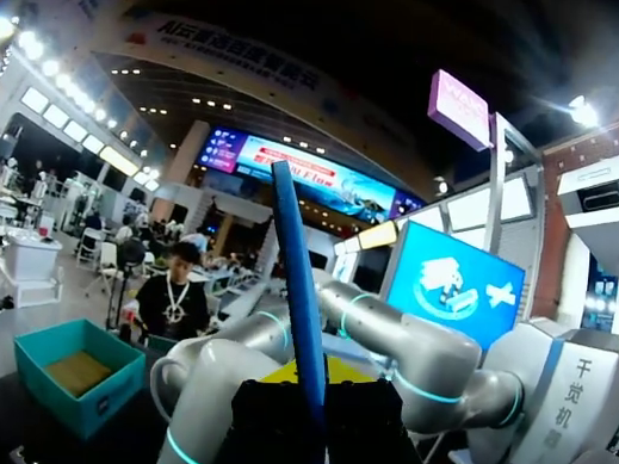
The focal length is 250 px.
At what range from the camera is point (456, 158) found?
466.1cm

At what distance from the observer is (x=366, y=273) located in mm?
6343

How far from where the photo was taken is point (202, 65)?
448.6 centimetres

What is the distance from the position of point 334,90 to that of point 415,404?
6.10 meters

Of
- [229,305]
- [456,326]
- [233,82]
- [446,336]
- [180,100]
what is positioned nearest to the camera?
[446,336]

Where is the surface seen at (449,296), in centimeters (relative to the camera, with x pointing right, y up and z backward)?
(88.9, -39.4, -139.5)

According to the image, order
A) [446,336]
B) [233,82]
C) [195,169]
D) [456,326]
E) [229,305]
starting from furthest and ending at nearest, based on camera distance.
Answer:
[195,169] > [233,82] > [229,305] > [456,326] > [446,336]

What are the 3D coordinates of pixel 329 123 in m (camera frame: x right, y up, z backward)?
(0.418, 2.378, -5.148)

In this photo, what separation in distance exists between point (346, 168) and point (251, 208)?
2836 millimetres

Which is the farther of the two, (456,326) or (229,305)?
(229,305)

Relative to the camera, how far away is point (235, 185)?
22.466ft

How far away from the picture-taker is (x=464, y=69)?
263.1 cm

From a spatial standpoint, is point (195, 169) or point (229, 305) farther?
point (195, 169)

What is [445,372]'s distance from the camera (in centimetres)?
26.6

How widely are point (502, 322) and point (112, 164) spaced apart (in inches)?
281.82

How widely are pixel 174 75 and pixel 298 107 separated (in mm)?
3325

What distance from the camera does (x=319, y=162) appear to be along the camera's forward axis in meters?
6.80

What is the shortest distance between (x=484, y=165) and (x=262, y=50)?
5.35 m

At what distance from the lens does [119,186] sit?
4.92m

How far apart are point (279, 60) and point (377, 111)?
2.62 meters

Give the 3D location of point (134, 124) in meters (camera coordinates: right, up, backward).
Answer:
(-4.712, 3.031, -5.160)

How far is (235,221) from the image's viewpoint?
6.74 metres
